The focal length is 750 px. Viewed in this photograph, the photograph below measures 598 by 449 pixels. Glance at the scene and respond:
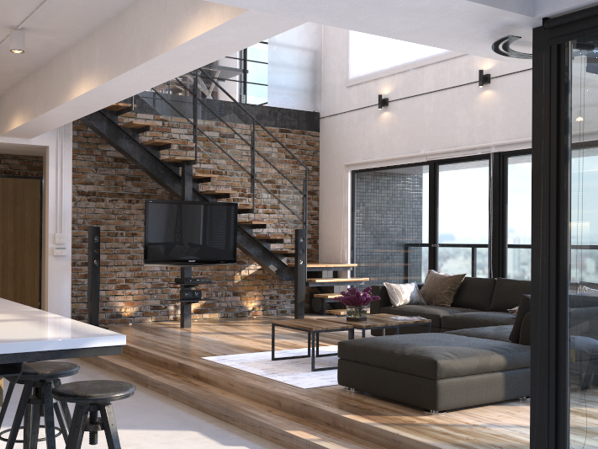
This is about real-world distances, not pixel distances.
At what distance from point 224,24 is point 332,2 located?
108 cm

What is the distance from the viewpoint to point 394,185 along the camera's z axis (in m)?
9.76

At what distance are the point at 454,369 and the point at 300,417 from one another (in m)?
1.06

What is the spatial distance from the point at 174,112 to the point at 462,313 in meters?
4.01

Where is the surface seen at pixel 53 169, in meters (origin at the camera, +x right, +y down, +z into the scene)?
(-2.92, -0.65, 8.85)

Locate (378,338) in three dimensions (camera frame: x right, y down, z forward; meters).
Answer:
(0.55, 0.80, 5.23)

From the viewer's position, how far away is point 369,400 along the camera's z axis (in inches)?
194

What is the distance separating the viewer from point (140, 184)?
9463 millimetres

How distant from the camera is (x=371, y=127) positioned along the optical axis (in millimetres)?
10065

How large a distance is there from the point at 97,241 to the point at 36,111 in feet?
6.73

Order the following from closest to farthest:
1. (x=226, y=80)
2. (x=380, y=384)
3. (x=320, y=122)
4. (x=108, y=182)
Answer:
(x=380, y=384), (x=108, y=182), (x=226, y=80), (x=320, y=122)

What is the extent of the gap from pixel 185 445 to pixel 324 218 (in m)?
6.62

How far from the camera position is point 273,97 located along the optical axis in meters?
10.5

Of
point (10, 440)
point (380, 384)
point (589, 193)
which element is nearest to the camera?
point (589, 193)

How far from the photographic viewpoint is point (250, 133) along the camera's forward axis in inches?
364

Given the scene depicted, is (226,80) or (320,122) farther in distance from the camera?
(320,122)

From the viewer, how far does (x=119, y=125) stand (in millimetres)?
8752

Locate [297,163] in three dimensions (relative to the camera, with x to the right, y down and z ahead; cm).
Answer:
(-3, -88, 1082)

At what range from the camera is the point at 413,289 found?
8.05 meters

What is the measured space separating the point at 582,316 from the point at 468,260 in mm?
5443

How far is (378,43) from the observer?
9950 mm

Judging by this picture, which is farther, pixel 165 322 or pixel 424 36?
pixel 165 322

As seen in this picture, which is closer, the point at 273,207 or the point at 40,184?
the point at 273,207
